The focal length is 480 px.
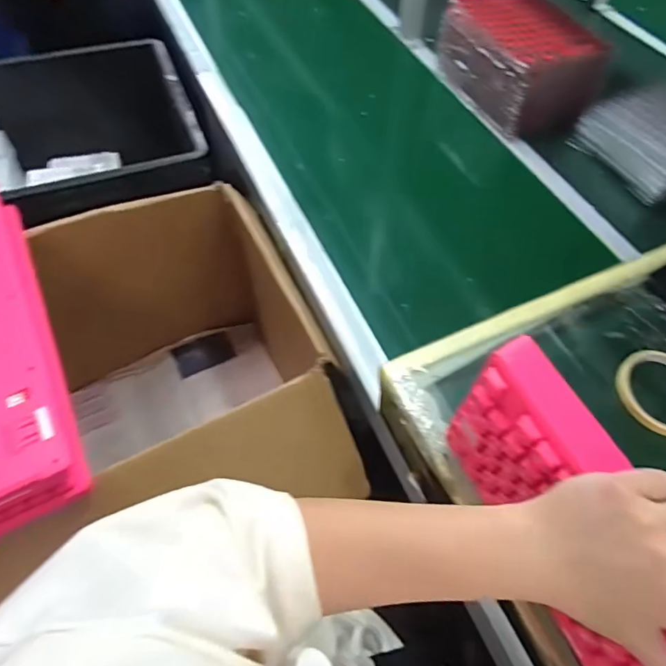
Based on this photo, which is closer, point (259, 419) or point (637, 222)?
point (259, 419)

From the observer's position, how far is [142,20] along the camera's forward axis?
1.470 metres

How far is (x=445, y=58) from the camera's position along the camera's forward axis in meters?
0.885

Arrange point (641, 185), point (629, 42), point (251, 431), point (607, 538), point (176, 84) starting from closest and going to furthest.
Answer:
1. point (607, 538)
2. point (251, 431)
3. point (641, 185)
4. point (176, 84)
5. point (629, 42)

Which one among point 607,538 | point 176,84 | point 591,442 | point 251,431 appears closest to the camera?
point 607,538

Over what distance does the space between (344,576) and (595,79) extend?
0.876 metres

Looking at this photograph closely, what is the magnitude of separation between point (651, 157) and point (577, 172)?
0.121m

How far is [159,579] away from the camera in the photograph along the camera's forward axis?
237mm

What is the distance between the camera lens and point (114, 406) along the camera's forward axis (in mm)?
986

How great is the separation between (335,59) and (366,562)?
1541 mm

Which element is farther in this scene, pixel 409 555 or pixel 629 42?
pixel 629 42

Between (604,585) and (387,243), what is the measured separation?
3.986ft

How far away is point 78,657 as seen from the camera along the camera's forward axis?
17.2 centimetres

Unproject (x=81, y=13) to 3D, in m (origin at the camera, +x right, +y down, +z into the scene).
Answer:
(-0.694, -0.891, 1.372)

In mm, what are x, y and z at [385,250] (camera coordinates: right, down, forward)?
(160, -244, 1406)

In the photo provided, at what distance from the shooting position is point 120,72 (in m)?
1.131

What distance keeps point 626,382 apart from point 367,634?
13.55 inches

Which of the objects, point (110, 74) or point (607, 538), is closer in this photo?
point (607, 538)

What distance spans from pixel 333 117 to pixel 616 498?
5.395 ft

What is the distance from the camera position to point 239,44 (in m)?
2.333

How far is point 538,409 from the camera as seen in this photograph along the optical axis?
11.80 inches

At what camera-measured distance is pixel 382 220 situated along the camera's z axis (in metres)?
1.371

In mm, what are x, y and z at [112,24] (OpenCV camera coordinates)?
(-635, -900, 1428)
